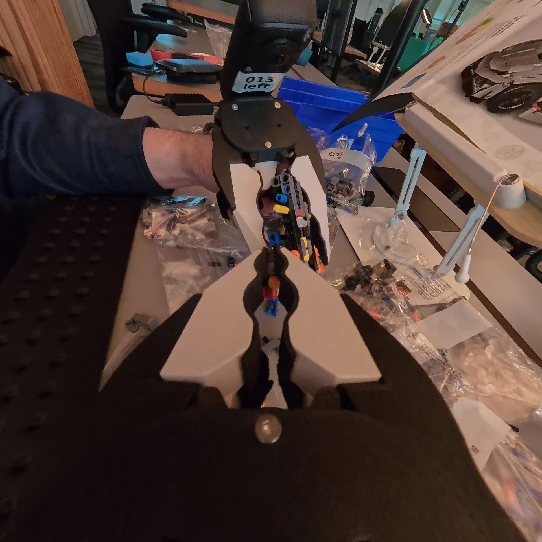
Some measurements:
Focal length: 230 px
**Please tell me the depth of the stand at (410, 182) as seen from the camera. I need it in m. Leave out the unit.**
0.380

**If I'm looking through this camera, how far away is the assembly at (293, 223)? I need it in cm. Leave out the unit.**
17.1

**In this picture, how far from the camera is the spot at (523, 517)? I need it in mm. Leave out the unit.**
176

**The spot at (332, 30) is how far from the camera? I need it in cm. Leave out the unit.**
134.9

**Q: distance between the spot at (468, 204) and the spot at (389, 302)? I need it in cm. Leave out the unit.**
216.3

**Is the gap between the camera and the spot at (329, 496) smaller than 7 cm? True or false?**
true

